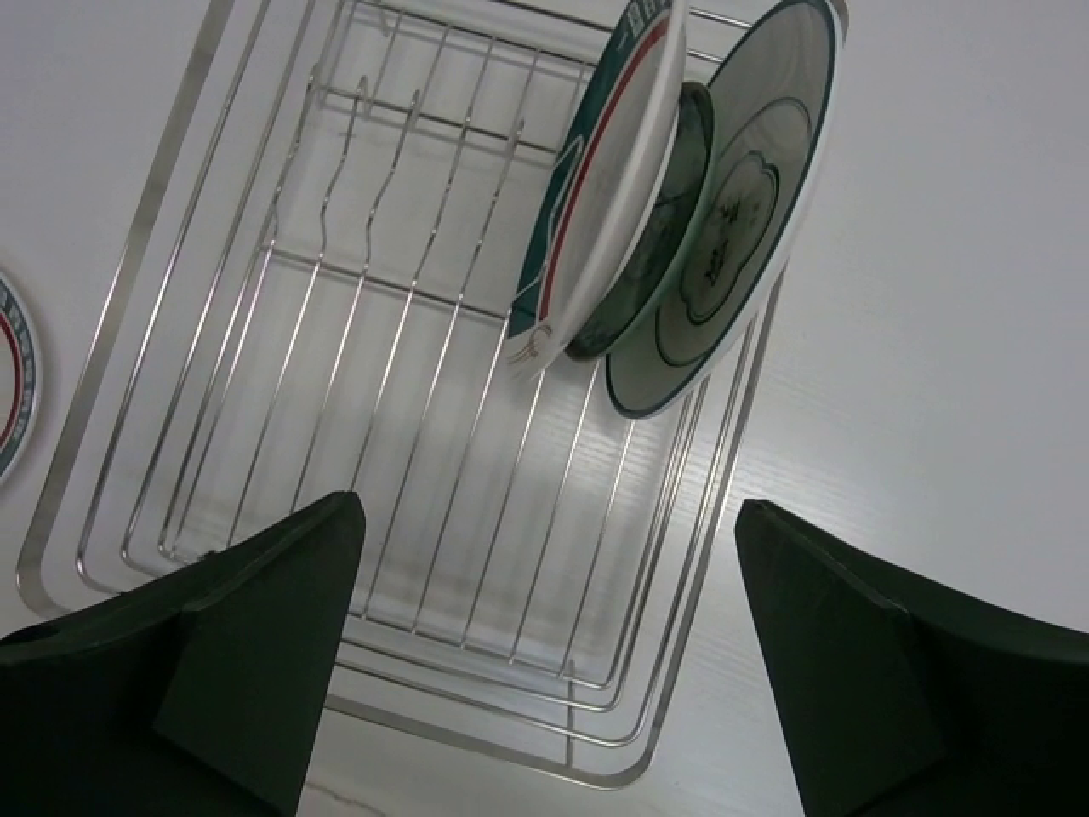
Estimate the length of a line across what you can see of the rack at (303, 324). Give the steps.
Physical span ≈ 41.1 cm
Edge pixels: (127, 256), (735, 455)
Span in pixels = √((735 − 127)² + (455 − 256)²) = 640 px
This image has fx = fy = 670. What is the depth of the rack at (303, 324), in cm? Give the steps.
Distance from the camera = focal length × physical span ÷ span in pixels = 670 × 41.1 ÷ 640 = 43.0 cm
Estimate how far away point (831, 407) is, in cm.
42.1
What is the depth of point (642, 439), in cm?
42.0
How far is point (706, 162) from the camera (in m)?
0.287
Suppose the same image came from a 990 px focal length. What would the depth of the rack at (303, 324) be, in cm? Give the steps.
Distance from the camera = focal length × physical span ÷ span in pixels = 990 × 41.1 ÷ 640 = 63.6 cm
